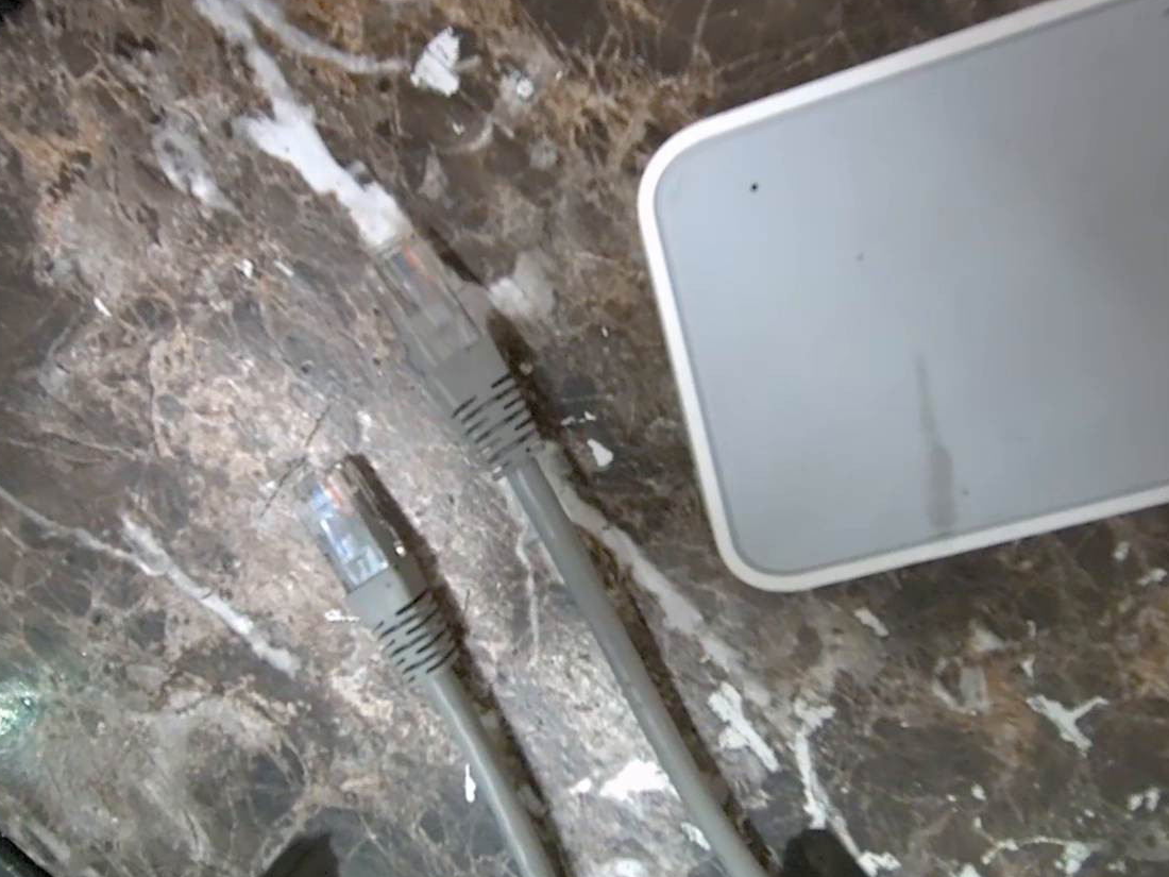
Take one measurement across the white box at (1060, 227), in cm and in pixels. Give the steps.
Real size ≈ 7.1 cm
Edge pixels: (1008, 15), (1131, 511)
Size in the image = √((1131 − 1008)² + (511 − 15)²) = 511 px
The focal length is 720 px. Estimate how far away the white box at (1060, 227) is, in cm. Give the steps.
Distance = focal length × real size / size in the image = 720 × 7.1 / 511 = 10.0 cm
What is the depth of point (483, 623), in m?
0.147
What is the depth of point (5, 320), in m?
0.145
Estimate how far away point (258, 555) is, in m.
0.149
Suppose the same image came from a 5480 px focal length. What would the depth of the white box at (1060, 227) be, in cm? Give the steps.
Distance = focal length × real size / size in the image = 5480 × 7.1 / 511 = 76.1 cm
